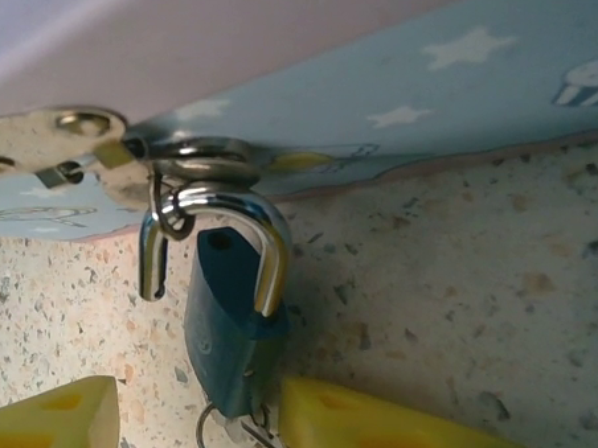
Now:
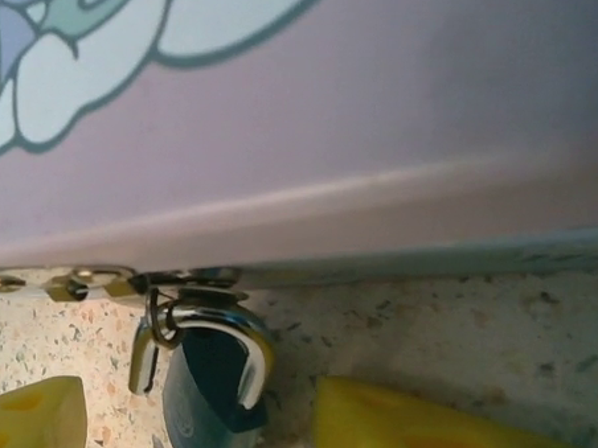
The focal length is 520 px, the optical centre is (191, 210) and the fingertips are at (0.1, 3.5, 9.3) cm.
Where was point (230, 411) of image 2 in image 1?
[248, 318]
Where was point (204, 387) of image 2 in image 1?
[221, 296]
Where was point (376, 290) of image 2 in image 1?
[402, 187]
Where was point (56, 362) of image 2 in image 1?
[74, 307]
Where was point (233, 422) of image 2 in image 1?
[251, 329]
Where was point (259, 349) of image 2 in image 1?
[274, 242]
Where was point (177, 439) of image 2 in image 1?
[198, 360]
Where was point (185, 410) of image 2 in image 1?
[203, 324]
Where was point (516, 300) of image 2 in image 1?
[558, 177]
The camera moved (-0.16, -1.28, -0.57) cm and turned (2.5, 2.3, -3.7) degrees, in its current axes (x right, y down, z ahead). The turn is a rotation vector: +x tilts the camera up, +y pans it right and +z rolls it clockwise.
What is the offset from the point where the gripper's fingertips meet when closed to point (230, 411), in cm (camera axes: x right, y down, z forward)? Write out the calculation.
Match in image 1: (248, 318)
Lens distortion: small
With the camera's turn undone = (248, 318) rotated by (-2.5, -2.3, 3.7) degrees = (220, 344)
Shift in y = 344 - 411 = -67 px
Pixels from centre = 344 - 210 = 134 px
Depth = (focal length * move down - pixels from centre * move ahead) / shift = (520 * (-1.28) - 134 * (-0.57)) / (-67) = (-665.6 - (-76.38)) / (-67) = -589.22 / (-67) = 8.8 cm
Right of the camera = (x - centre x) * depth / focal length = (230 - 191) * 8.8 / 520 = 0.7 cm
Down from the camera = (y - centre y) * depth / focal length = (411 - 210) * 8.8 / 520 = 3.4 cm
From the fingertips = (right, down, depth) - fingertips = (0.7, 3.4, 8.8) - (0.1, 3.5, 9.3) = (0.6, -0.1, -0.5) cm
Between the fingers? yes
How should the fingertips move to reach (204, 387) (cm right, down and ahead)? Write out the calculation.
Match in image 1: (221, 296)
Lens distortion: small
With the camera's turn undone = (221, 296) rotated by (-2.5, -2.3, 3.7) degrees = (194, 320)
Shift in y = 320 - 387 = -67 px
Pixels from centre = 320 - 210 = 110 px
Depth = (focal length * move down - pixels from centre * move ahead) / shift = (520 * (-1.28) - 110 * (-0.57)) / (-67) = (-665.6 - (-62.7)) / (-67) = -602.9 / (-67) = 9.0 cm
Right of the camera = (x - centre x) * depth / focal length = (204 - 191) * 9.0 / 520 = 0.2 cm
Down from the camera = (y - centre y) * depth / focal length = (387 - 210) * 9.0 / 520 = 3.1 cm
From the fingertips = (right, down, depth) - fingertips = (0.2, 3.1, 9.0) - (0.1, 3.5, 9.3) = (0.1, -0.4, -0.3) cm
Between the fingers? yes
